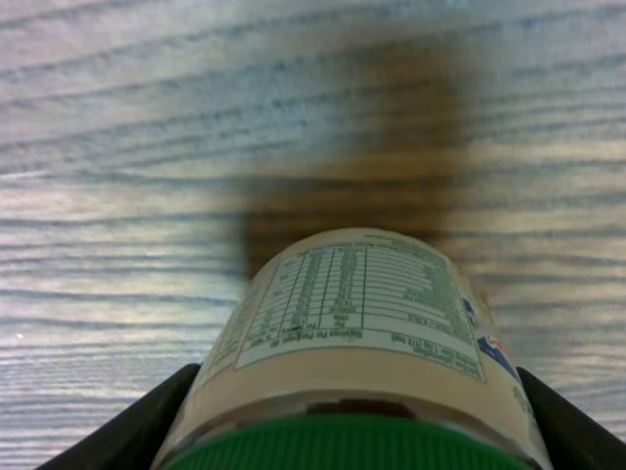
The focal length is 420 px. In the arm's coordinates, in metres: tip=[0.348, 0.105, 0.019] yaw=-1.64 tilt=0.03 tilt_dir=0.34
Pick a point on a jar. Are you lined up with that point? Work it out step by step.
Jar: pixel (356, 313)
Where the gripper would land: (361, 322)
Offset right in the image ≈ 0.000 m
Offset up in the image ≈ 0.028 m
Image right, in the arm's axes = (cos(yaw), sin(yaw)) = (cos(-1.64), sin(-1.64)) = (-0.069, -0.998)
Image up, in the arm's axes = (-sin(yaw), cos(yaw)) = (0.998, -0.069)
Move = offset right × image right + offset up × image up = 0.000 × (-0.069, -0.998) + 0.028 × (0.998, -0.069) = (0.028, -0.002) m
Target = tip + move = (0.348, 0.105) + (0.028, -0.002) = (0.376, 0.103) m
Length of the move = √(0.028² + (-0.002)²) = 0.028 m
Lined up (within 0.02 m)? 0.028 ≥ 0.02, so no
